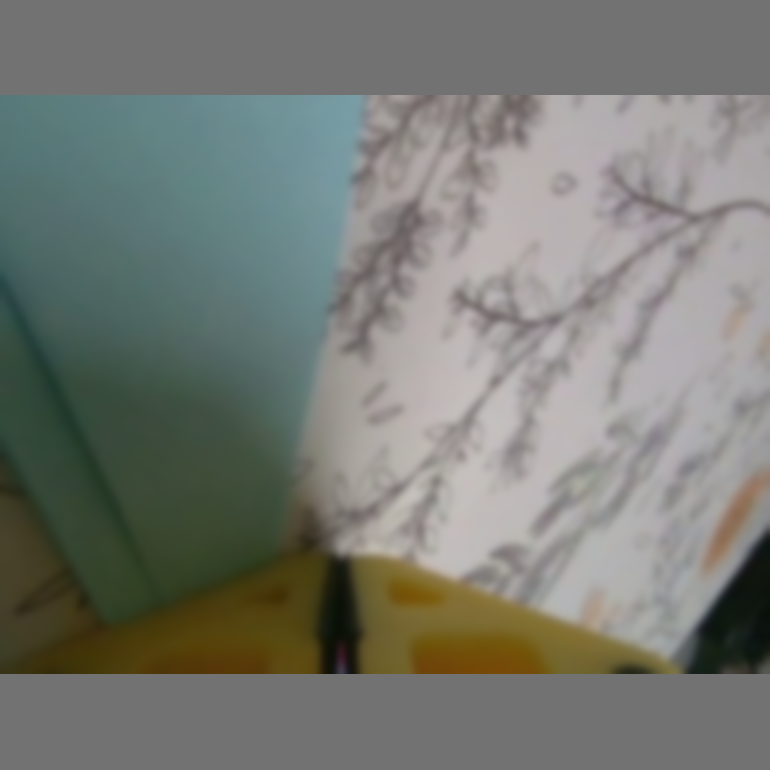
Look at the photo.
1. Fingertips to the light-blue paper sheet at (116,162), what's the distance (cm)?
About 6.1 cm
